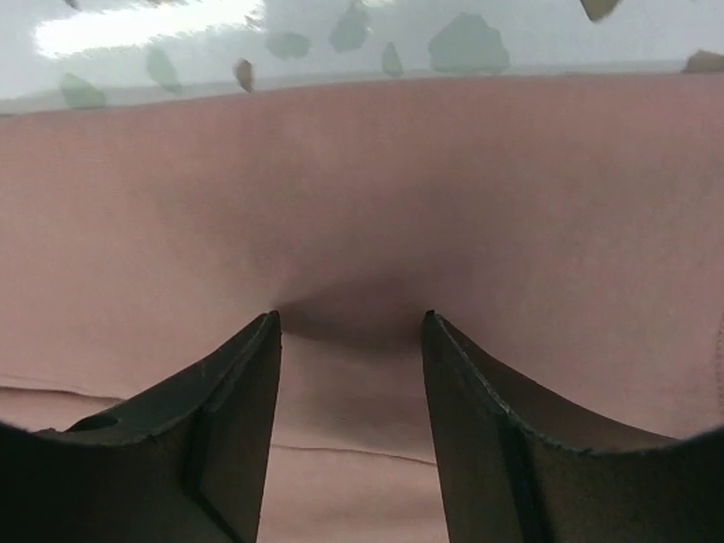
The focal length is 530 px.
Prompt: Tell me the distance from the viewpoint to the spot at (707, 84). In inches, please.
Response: 4.9 in.

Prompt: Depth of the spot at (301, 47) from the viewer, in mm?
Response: 136 mm.

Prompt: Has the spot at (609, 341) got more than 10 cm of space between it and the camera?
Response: Yep.

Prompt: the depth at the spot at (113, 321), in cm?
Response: 16.6 cm.

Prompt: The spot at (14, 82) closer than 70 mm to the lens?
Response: Nope.

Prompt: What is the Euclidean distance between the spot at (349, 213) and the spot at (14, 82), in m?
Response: 0.108 m.

